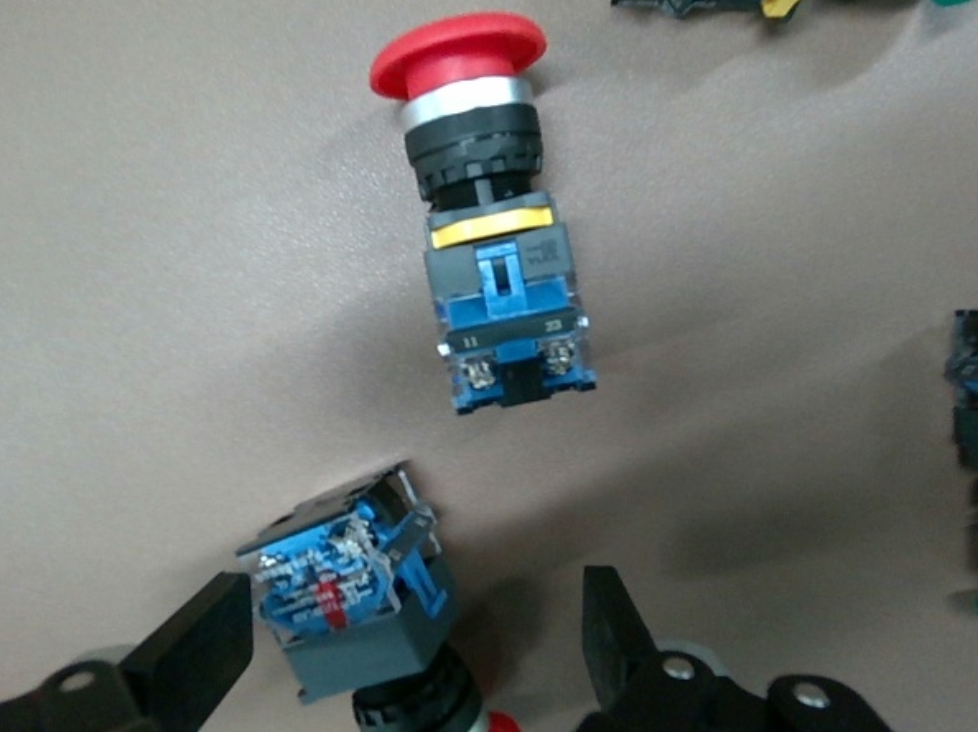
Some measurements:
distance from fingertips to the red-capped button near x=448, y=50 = 13 cm
